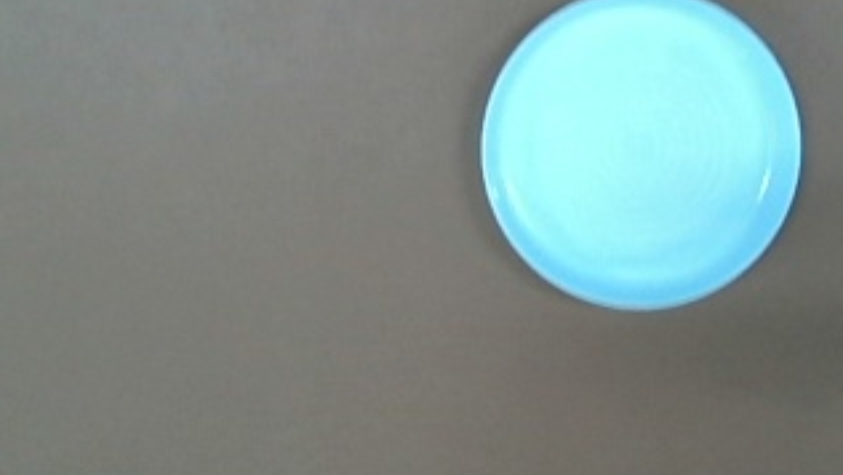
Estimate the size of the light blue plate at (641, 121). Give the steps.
Real size ≈ 18.7 cm
Opposite edges: (528, 262), (755, 35)
Size in pixels = sqrt((755 - 528)^2 + (262 - 35)^2) = 321 px
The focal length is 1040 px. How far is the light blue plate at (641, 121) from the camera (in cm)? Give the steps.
Depth = focal length * real size / size in pixels = 1040 * 18.7 / 321 = 60.6 cm
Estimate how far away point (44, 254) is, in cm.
62.0
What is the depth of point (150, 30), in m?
0.612
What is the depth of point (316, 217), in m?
0.620
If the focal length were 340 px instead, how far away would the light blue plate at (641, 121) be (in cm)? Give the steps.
Depth = focal length * real size / size in pixels = 340 * 18.7 / 321 = 19.8 cm
